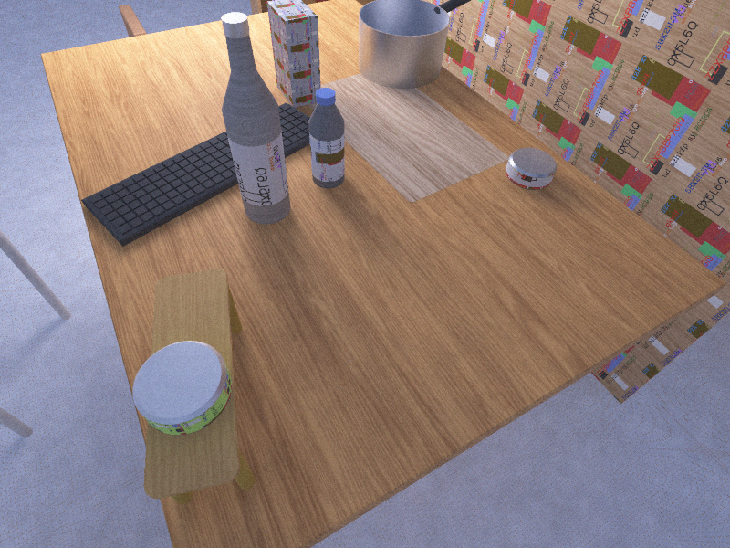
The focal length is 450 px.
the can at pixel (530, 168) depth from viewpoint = 32 in.
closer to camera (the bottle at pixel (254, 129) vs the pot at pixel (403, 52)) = The bottle.
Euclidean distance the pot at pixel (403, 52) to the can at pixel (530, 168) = 15 in.
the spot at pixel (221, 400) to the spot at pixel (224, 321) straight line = 4 in.
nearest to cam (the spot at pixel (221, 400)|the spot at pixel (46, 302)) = The spot at pixel (221, 400).
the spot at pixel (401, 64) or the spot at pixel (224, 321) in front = The spot at pixel (224, 321).
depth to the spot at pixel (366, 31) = 38 in.
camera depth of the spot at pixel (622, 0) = 37 in.
